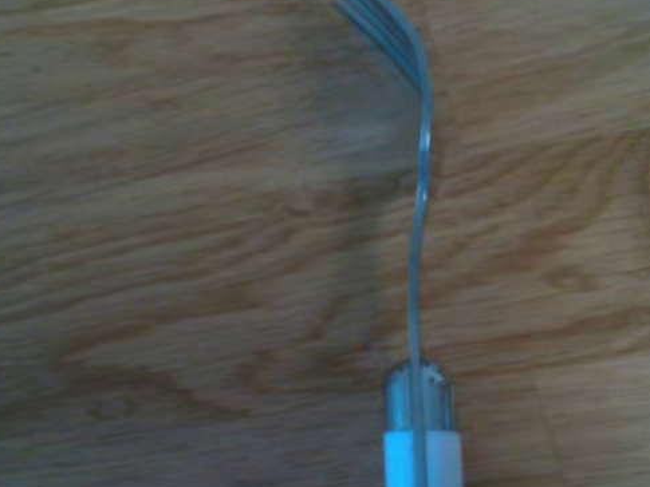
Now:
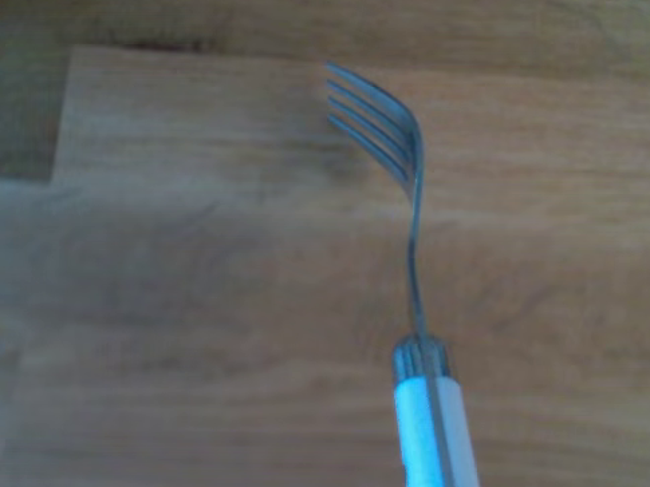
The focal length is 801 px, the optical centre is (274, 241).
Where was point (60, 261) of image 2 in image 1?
out of view
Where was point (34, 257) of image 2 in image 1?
out of view
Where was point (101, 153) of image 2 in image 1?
out of view
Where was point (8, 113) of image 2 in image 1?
out of view
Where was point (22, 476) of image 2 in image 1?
out of view
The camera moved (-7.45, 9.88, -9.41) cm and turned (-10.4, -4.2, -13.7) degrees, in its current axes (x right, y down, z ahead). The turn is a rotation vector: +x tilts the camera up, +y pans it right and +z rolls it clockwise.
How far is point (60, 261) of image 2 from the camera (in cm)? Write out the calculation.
Same point in image 1: out of view, so can't triangulate
Estimated depth ≈ 23.2 cm
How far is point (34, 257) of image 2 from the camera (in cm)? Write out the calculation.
Same point in image 1: out of view, so can't triangulate
Estimated depth ≈ 23.2 cm
